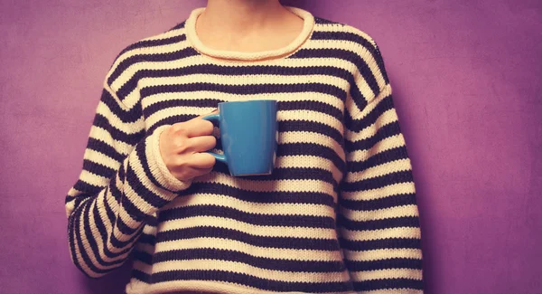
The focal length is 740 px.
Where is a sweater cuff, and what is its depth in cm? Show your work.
Pixel: (161, 165)
Edges: (151, 135), (173, 191)
Apparent size = √((173 - 151)² + (191 - 135)²) = 60 px
Real size ≈ 8.5 cm
Distance from the camera = focal length × real size / apparent size = 740 × 8.5 / 60 = 104.8 cm
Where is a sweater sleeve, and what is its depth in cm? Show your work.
Pixel: (116, 186)
Edges: (96, 277), (112, 69)
Apparent size = √((112 - 96)² + (277 - 69)²) = 209 px
Real size ≈ 32.1 cm
Distance from the camera = focal length × real size / apparent size = 740 × 32.1 / 209 = 113.7 cm
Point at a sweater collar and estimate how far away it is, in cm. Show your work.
Pixel: (249, 55)
Edges: (188, 41), (309, 35)
Apparent size = √((309 - 188)² + (41 - 35)²) = 121 px
Real size ≈ 18.9 cm
Distance from the camera = focal length × real size / apparent size = 740 × 18.9 / 121 = 115.6 cm
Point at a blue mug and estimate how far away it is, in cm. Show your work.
Pixel: (247, 136)
Edges: (244, 100), (252, 175)
Apparent size = √((252 - 244)² + (175 - 100)²) = 75 px
Real size ≈ 10.1 cm
Distance from the camera = focal length × real size / apparent size = 740 × 10.1 / 75 = 99.7 cm
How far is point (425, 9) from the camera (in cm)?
130.9
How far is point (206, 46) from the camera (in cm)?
115.3
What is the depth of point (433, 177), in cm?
130.3
